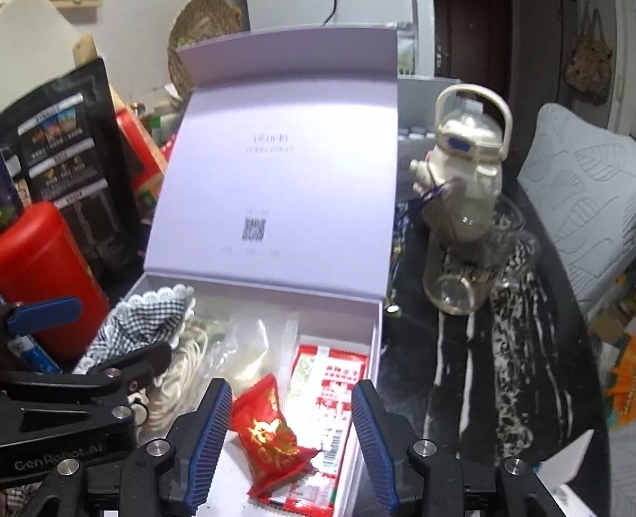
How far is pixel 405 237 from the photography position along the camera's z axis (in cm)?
40.2

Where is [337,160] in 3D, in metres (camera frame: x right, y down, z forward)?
(0.018, -0.083, 0.261)

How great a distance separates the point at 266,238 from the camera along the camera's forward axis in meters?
0.256

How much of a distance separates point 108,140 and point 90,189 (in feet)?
0.185

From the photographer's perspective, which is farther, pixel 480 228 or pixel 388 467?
pixel 480 228

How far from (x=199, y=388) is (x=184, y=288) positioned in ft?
0.260

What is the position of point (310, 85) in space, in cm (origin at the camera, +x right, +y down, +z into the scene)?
(-0.4, -17.3, 28.4)

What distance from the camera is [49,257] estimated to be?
208mm

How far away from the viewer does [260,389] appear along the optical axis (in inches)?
7.61

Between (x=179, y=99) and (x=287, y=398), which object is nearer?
(x=287, y=398)

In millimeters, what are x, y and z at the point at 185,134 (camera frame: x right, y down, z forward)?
(-135, -136, 297)

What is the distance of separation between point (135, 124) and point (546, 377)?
48.0cm

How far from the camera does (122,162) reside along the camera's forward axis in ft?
0.919

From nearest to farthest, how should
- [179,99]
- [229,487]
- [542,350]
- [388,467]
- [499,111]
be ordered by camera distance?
1. [388,467]
2. [229,487]
3. [542,350]
4. [499,111]
5. [179,99]

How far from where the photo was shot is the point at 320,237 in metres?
0.249

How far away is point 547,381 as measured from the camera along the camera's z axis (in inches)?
8.92

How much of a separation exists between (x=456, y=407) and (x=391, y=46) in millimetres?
320

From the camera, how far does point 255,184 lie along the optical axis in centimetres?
26.9

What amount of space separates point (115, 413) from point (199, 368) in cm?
13.9

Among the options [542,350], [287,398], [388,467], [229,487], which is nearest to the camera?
[388,467]

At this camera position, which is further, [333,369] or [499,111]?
[499,111]

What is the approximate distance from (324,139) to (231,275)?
14.2 cm

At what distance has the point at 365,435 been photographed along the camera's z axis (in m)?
0.091
